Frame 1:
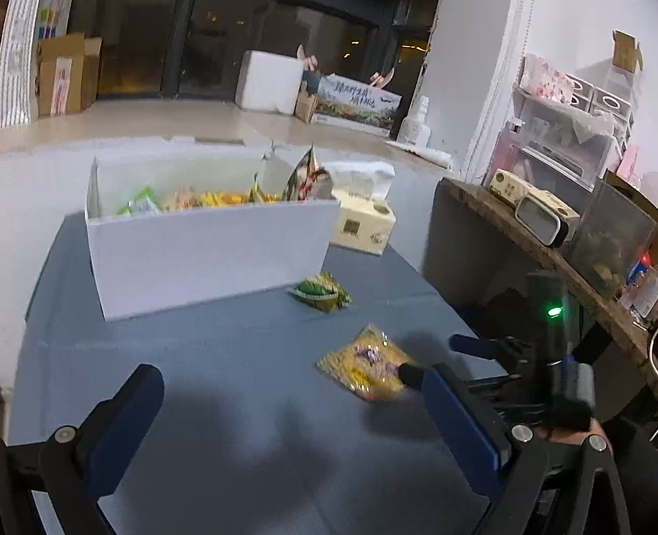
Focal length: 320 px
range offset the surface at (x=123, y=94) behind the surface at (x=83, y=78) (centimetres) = 23.9
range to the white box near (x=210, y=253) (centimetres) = 30.5
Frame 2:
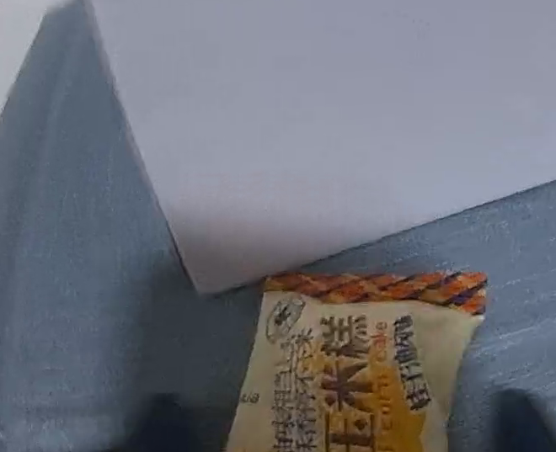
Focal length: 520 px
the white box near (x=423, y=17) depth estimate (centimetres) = 9.7
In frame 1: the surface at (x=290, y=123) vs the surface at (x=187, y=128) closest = surface at (x=187, y=128)
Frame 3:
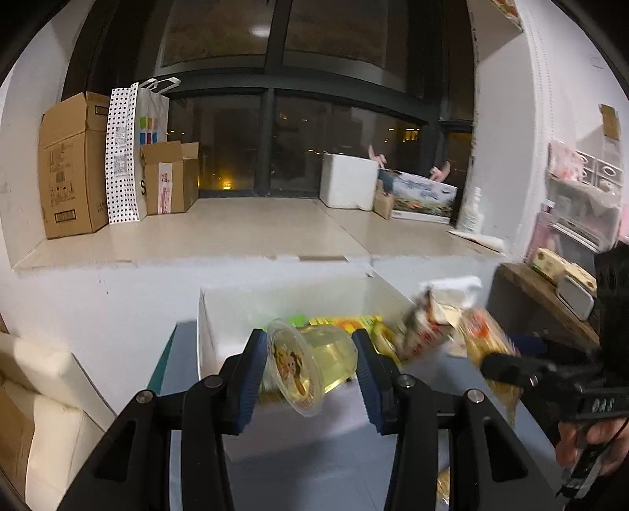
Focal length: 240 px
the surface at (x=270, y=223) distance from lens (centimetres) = 56.8
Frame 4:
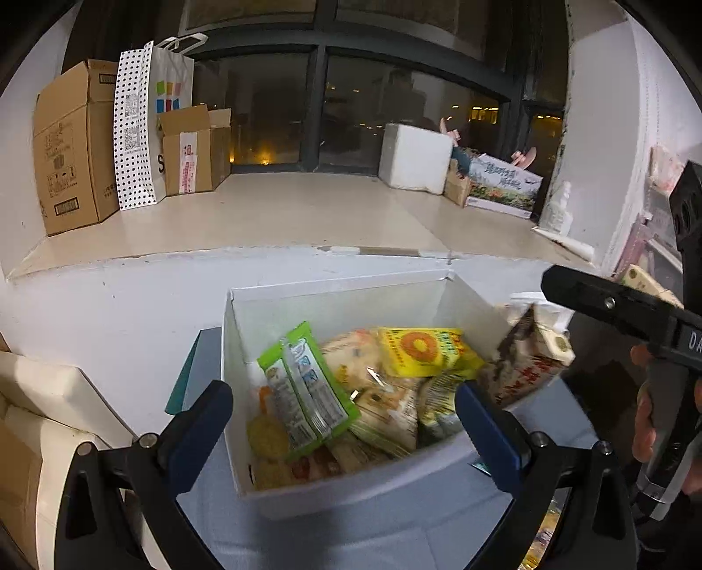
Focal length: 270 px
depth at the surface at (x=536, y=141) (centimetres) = 66.6
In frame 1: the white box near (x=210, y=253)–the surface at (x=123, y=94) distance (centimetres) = 84.6
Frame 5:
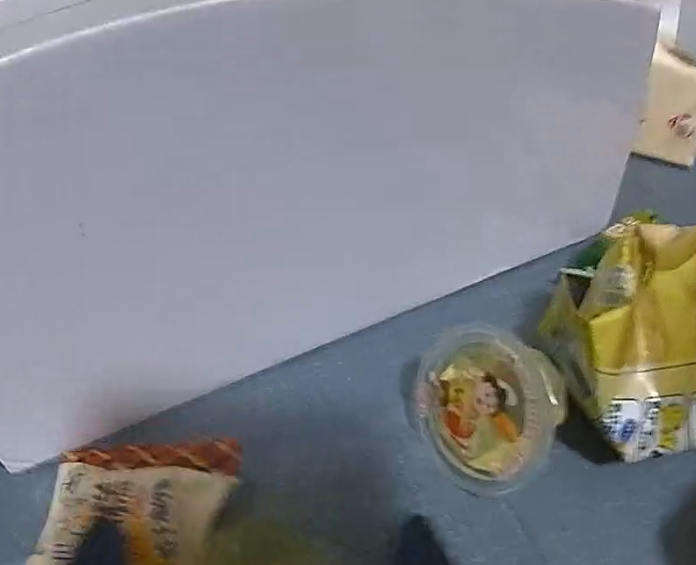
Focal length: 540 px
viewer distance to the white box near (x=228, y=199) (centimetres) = 13.0
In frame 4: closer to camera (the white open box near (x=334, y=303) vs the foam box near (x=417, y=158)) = white open box
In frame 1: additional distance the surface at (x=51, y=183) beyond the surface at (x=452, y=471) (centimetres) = 11.2
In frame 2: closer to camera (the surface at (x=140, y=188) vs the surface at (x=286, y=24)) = surface at (x=286, y=24)
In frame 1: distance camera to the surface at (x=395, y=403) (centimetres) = 29.9
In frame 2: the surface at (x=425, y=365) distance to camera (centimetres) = 10.7
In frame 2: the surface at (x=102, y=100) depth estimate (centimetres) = 22.0
